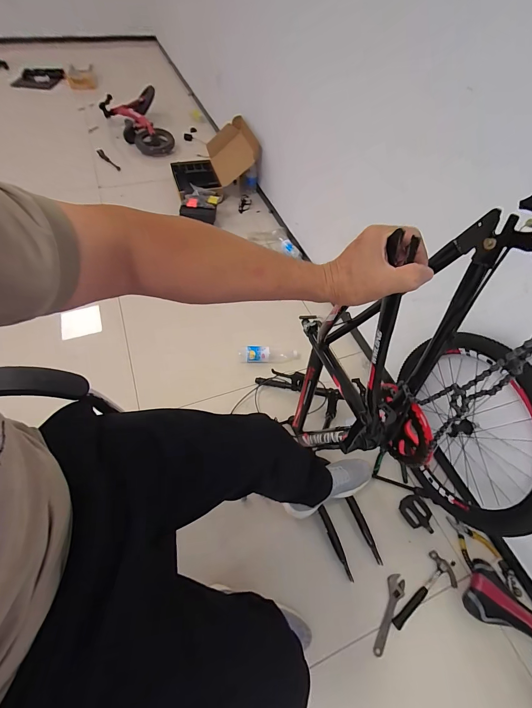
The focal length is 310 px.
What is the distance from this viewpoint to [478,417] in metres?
0.871

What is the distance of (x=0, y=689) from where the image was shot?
30.7 cm

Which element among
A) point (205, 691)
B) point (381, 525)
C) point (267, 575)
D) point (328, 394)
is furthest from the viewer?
point (328, 394)

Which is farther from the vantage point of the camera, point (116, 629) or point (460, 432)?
point (460, 432)

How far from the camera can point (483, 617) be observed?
2.685ft

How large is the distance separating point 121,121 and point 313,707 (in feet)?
9.348

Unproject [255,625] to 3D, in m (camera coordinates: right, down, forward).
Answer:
(-0.015, 0.365, 0.423)

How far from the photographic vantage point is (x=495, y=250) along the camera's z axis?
374 millimetres

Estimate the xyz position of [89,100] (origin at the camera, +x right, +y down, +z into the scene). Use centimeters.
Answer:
(-112.7, -162.5, 201.3)

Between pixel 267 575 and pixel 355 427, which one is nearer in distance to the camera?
pixel 355 427

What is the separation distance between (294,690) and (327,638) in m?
0.503

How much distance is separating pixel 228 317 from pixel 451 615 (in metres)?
1.432

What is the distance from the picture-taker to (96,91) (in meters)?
1.930

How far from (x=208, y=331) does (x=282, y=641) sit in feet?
4.940

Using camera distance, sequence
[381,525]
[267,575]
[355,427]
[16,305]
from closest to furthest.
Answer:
[16,305]
[355,427]
[267,575]
[381,525]

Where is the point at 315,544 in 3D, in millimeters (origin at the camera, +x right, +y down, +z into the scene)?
(146, 559, 922)

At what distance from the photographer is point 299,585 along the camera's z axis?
0.852 m

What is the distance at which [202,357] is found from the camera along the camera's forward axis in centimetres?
186.3

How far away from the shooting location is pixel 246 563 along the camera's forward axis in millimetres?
871

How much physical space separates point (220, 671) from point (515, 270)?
891mm

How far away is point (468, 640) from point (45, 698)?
0.975 meters

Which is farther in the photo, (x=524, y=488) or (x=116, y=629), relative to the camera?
(x=524, y=488)

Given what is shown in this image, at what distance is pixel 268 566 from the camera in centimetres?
87.2
